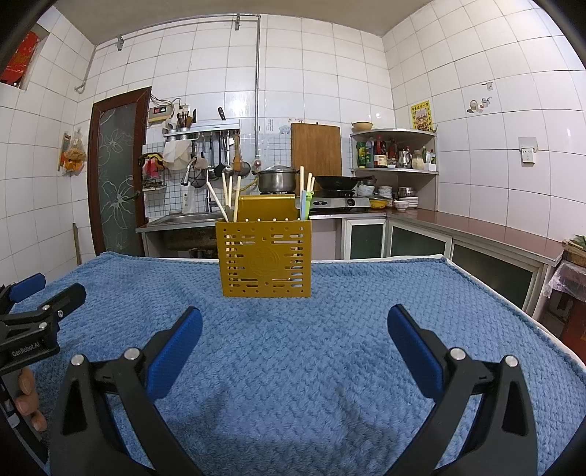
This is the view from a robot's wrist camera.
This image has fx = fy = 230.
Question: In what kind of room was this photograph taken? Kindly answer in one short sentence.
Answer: It was taken in a kitchen.

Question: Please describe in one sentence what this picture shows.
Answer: The picture shows a yellow perforated container holding several light-coloured sticks on a blue textured surface, with black gripper parts in the foreground and a white-tiled kitchen with pots and utensils behind.

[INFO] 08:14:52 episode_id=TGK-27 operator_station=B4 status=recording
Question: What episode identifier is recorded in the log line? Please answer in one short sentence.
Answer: The episode identifier is TGK-27.

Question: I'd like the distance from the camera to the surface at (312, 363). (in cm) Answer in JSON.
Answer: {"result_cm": 22.2}

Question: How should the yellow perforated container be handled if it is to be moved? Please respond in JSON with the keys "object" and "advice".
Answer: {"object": "yellow perforated container", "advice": "Grip it firmly by the sides and keep it upright so that the sticks inside do not fall out."}

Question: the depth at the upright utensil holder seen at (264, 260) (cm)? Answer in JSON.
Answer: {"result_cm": 35.8}

